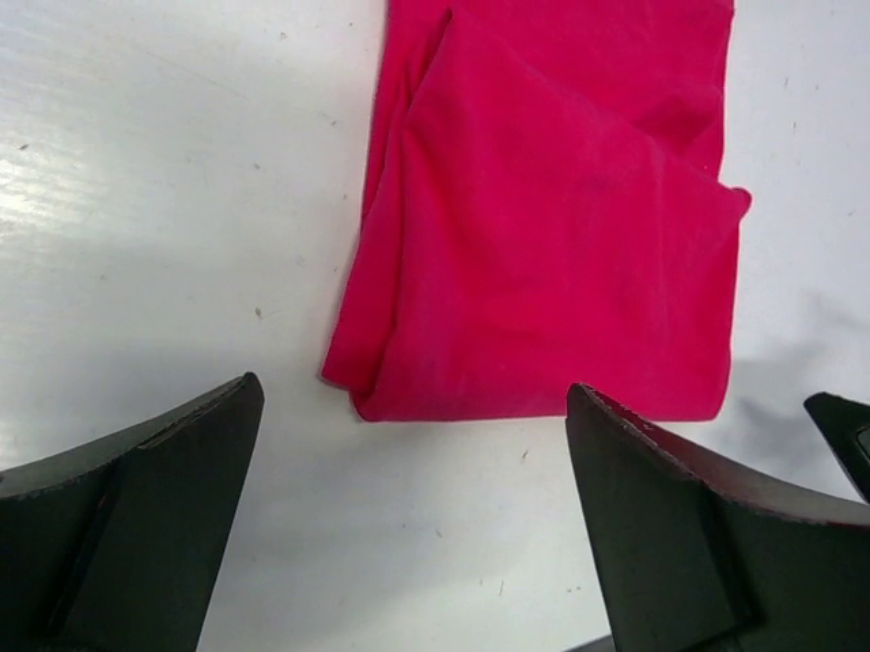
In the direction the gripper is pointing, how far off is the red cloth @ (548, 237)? 4.0 in.
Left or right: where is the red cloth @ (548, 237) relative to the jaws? Right.
